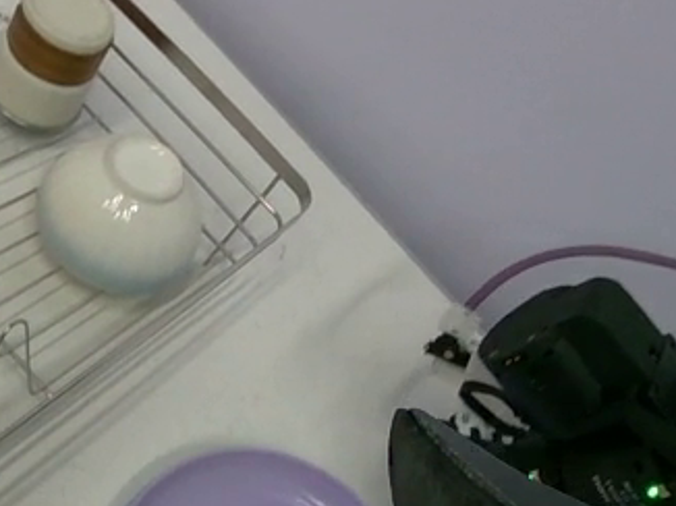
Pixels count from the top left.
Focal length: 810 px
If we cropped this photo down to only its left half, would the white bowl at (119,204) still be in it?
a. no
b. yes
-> b. yes
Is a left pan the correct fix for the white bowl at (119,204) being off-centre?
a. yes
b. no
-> a. yes
